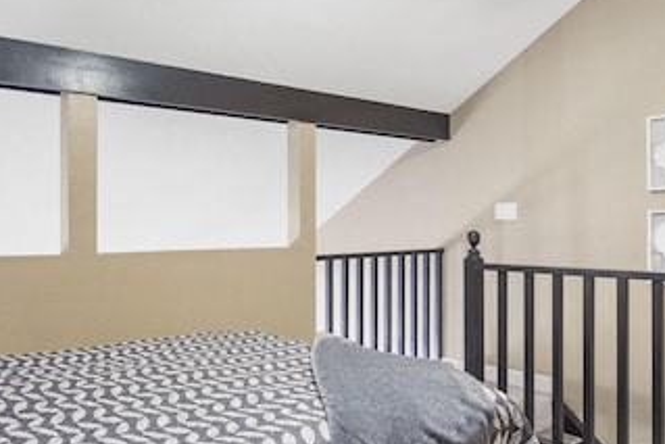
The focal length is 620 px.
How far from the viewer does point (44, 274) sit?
9.31ft

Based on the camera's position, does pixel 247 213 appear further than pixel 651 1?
Yes

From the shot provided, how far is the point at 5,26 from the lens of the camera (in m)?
2.69

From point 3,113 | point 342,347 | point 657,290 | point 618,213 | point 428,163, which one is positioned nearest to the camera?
point 342,347

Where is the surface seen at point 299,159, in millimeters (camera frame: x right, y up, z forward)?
(-226, 395, 3921)

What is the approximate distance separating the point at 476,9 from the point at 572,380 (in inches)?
96.9

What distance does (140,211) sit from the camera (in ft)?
15.1

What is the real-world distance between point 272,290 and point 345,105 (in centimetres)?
135

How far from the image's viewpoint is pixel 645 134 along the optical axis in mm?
3986

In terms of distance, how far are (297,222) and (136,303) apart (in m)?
1.19

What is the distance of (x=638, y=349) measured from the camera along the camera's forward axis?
3979mm

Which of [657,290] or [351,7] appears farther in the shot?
[351,7]

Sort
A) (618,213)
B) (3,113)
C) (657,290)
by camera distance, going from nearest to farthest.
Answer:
1. (657,290)
2. (3,113)
3. (618,213)

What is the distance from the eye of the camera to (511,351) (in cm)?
454

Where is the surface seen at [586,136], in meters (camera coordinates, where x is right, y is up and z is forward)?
(1.61, 0.55, 4.22)

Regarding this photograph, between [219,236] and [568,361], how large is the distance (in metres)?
2.81

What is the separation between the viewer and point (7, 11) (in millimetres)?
2640

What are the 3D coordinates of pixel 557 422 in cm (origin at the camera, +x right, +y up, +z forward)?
(107, -97, 312)

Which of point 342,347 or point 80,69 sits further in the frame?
point 80,69

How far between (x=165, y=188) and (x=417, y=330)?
2185mm

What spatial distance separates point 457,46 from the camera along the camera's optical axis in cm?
422

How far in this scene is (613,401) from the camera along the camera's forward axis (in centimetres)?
406

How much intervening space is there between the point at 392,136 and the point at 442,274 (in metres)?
1.14
